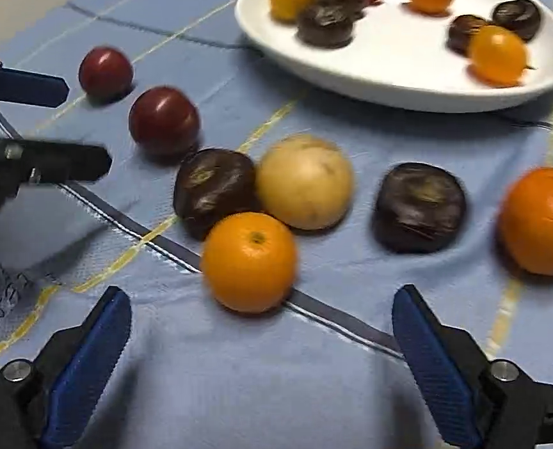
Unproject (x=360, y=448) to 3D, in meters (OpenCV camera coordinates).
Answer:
(0.028, 0.075, 0.114)

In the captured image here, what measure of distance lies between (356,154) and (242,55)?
0.448 feet

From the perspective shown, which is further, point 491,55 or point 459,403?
point 491,55

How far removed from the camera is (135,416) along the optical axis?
0.123 m

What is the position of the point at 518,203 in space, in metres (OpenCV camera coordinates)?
(0.095, -0.006, 0.134)

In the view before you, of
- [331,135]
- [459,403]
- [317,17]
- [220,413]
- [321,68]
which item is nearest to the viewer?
[459,403]

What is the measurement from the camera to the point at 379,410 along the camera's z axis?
0.121 metres

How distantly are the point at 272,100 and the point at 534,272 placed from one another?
17.5 centimetres

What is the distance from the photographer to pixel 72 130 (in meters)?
0.242

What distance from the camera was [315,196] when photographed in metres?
0.152

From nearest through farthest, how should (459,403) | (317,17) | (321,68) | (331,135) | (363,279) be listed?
1. (459,403)
2. (363,279)
3. (321,68)
4. (331,135)
5. (317,17)

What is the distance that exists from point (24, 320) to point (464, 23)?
0.316m

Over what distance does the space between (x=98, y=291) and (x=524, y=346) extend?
17.7cm

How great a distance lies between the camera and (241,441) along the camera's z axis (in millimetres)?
118

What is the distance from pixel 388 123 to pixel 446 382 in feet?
0.535

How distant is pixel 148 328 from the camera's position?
0.476 feet

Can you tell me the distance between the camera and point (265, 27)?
265 mm

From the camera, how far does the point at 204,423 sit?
12.2 cm

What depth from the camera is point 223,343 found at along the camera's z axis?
0.466ft

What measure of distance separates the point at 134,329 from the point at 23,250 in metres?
0.087

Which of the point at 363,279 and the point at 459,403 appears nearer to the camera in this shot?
the point at 459,403

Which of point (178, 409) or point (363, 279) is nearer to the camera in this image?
point (178, 409)

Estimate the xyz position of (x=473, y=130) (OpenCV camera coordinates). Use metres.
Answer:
(0.113, -0.051, 0.201)
